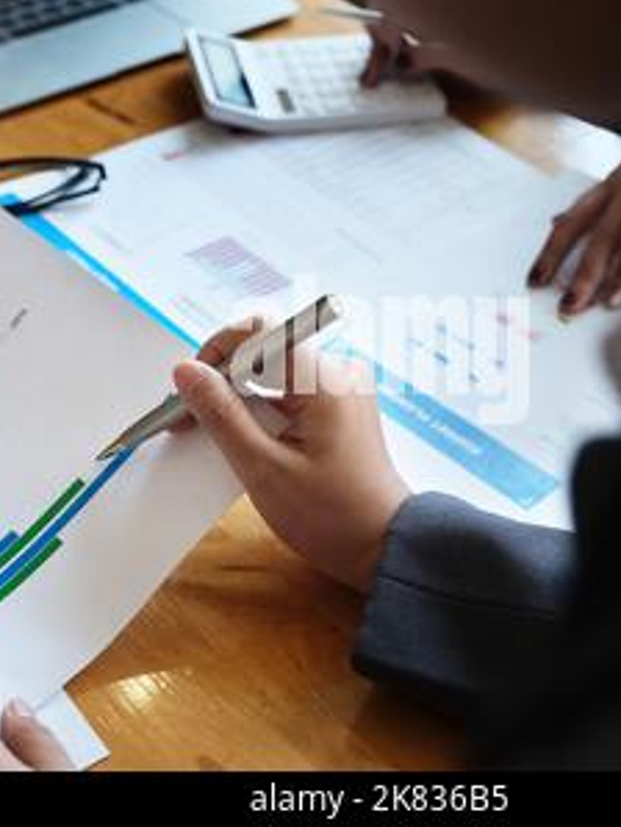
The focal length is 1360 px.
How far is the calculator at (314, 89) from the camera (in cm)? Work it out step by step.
Edge pixels: (195, 87), (439, 89)
True size: about 19.8 cm
Size in the image = sqrt((439 - 195)^2 + (89 - 87)^2) = 244 px
Distance from the camera = focal length * true size / size in the image = 1360 * 19.8 / 244 = 110.4 cm
